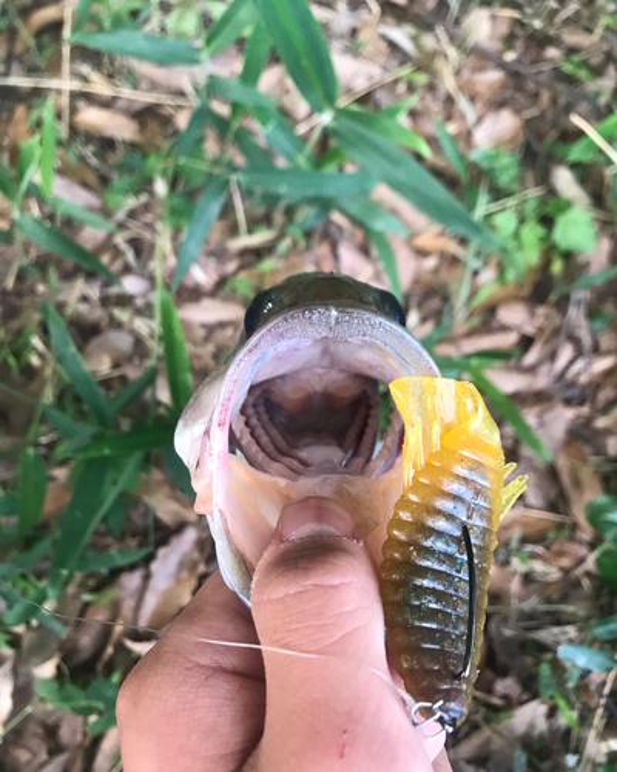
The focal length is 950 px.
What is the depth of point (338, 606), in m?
0.25
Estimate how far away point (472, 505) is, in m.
0.25
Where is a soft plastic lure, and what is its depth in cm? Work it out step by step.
Position in the image: (443, 539)
Opposite edges: (434, 715), (452, 382)
Size in the image = √((452 - 434)² + (715 - 382)²) = 333 px
Physical size ≈ 8.8 cm
Distance from the camera = focal length × physical size / size in the image = 950 × 8.8 / 333 = 25.1 cm
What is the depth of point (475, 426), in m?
0.26
